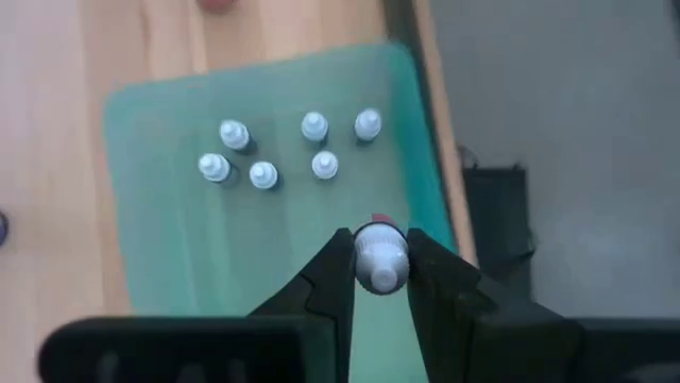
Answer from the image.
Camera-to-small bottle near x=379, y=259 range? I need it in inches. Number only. 3.4
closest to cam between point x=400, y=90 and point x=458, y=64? point x=400, y=90
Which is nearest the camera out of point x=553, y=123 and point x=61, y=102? point x=61, y=102
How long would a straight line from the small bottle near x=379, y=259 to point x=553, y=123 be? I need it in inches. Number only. 37.1
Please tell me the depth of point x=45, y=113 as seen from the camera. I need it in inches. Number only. 10.3
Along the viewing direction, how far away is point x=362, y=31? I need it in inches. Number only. 10.9
